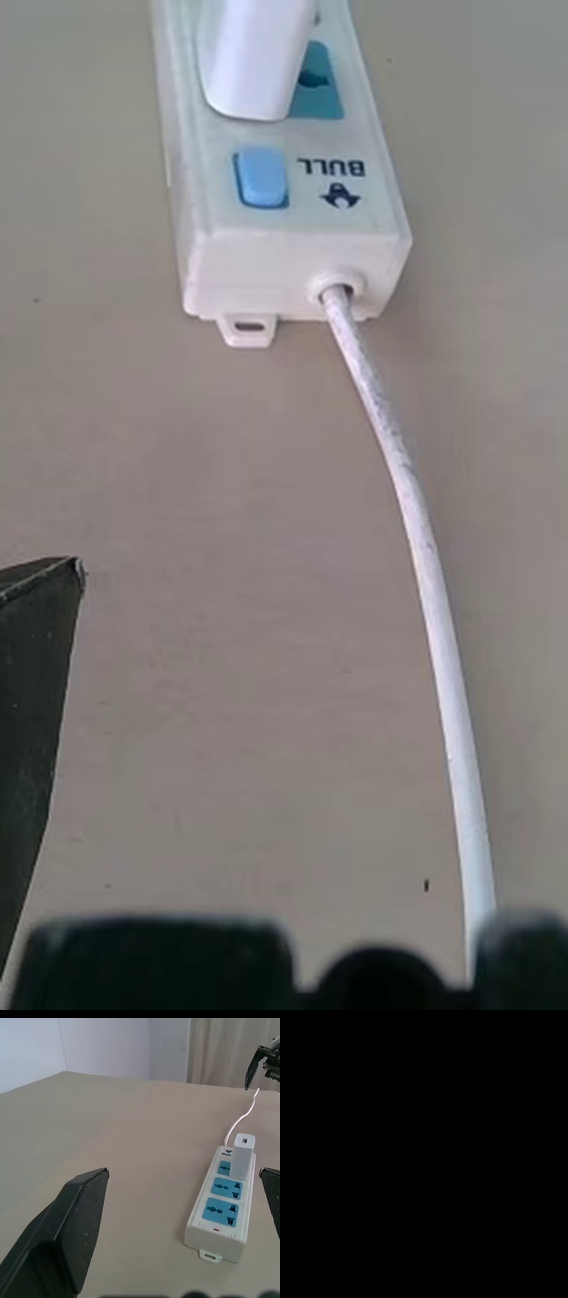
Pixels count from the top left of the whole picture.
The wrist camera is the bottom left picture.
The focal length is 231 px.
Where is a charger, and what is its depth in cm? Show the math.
Location: (243, 1155)
Edges: (238, 1179), (245, 1134)
Size in pixels = √((245 - 238)² + (1179 - 1134)²) = 46 px
True size ≈ 5.7 cm
Depth = focal length · true size / size in pixels = 231 · 5.7 / 46 = 28.6 cm
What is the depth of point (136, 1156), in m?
0.402
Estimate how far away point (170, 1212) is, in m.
0.291
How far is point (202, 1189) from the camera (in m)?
0.276
